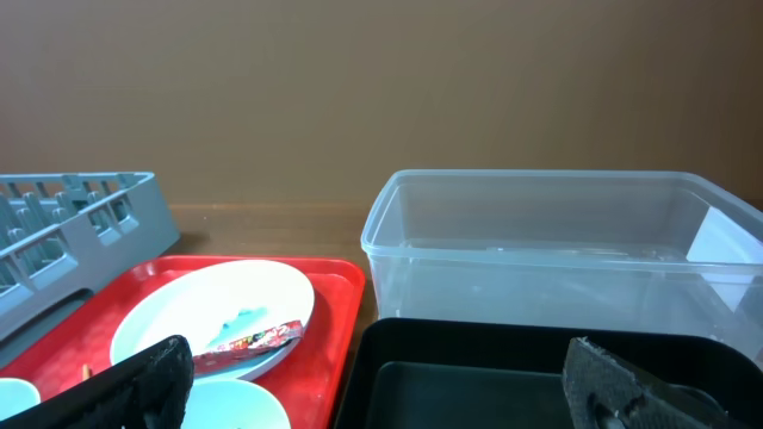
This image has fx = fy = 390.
Aligning the TCP with the black tray located at x=477, y=347 requires a shift to the right.
The black tray located at x=477, y=347 lies ahead of the gripper tips, along the gripper axis, by 170mm.
